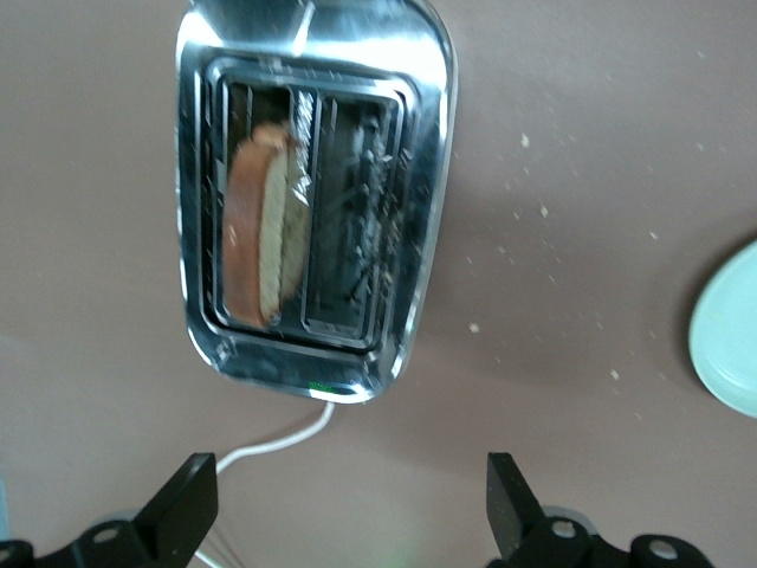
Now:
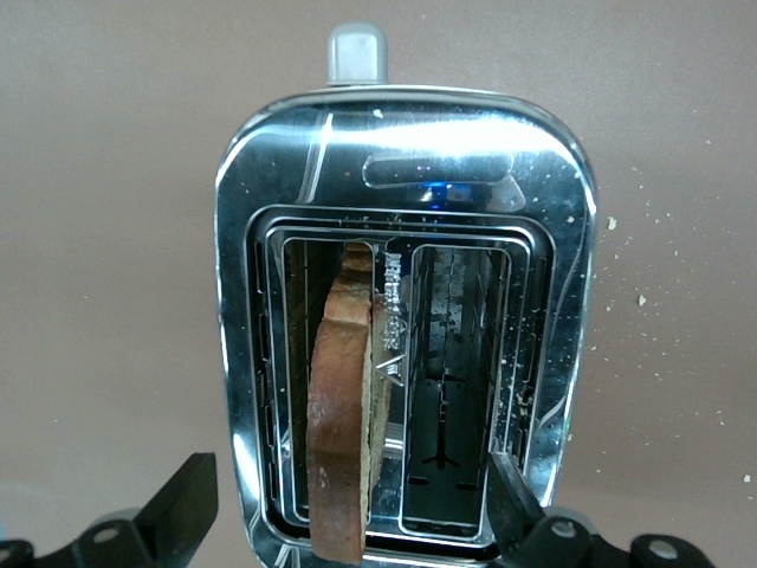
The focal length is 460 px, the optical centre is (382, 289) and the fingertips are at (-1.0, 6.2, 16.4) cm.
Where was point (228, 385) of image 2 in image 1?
[179, 195]
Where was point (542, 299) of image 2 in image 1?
[410, 143]
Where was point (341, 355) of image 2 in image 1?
[255, 155]
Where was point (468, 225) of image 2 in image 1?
[362, 78]
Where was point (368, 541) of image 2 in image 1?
[279, 337]
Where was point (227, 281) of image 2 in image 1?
[184, 108]
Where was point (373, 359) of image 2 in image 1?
[287, 180]
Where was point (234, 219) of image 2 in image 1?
[192, 59]
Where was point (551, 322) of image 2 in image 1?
[415, 160]
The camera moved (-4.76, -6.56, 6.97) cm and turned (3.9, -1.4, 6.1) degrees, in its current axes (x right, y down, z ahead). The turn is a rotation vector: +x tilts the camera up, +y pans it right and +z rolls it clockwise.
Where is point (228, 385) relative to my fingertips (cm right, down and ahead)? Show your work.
In image 1: (179, 195)
Lens distortion: small
Without the rotation = (179, 195) rotated by (-3.9, 1.4, -6.1) degrees = (187, 249)
Parallax in y = 249 - 385 = -136 px
Pixels from centre = 249 - 289 = -40 px
Depth = (focal length * move down - pixels from centre * move ahead) / parallax = (460 * (-6.56) - (-40) * 6.97) / (-136) = (-3017.6 - (-278.8)) / (-136) = -2738.8 / (-136) = 20.1 cm
Right of the camera = (x - centre x) * depth / focal length = (228 - 382) * 20.1 / 460 = -6.7 cm
Down from the camera = (y - centre y) * depth / focal length = (385 - 289) * 20.1 / 460 = 4.2 cm
Offset = (right, down, depth) - fingertips = (-6.7, 4.2, 20.1) - (-1.0, 6.2, 16.4) = (-5.7, -2.0, 3.7) cm
If I closed now, would that point be between the fingertips? no
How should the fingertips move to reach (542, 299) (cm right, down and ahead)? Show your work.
In image 1: (410, 143)
Lens distortion: small
Without the rotation = (410, 143) rotated by (-3.9, 1.4, -6.1) degrees = (407, 174)
Parallax in x = 407 - 542 = -135 px
Pixels from centre = 407 - 382 = 25 px
Depth = (focal length * move right - pixels from centre * move ahead) / parallax = (460 * (-4.76) - 25 * 6.97) / (-135) = (-2189.6 - 174.25) / (-135) = -2363.85 / (-135) = 17.5 cm
Right of the camera = (x - centre x) * depth / focal length = (542 - 382) * 17.5 / 460 = 6.1 cm
Down from the camera = (y - centre y) * depth / focal length = (299 - 289) * 17.5 / 460 = 0.4 cm
Offset = (right, down, depth) - fingertips = (6.1, 0.4, 17.5) - (-1.0, 6.2, 16.4) = (7.1, -5.8, 1.1) cm
If I closed now, would that point be between the fingertips? no
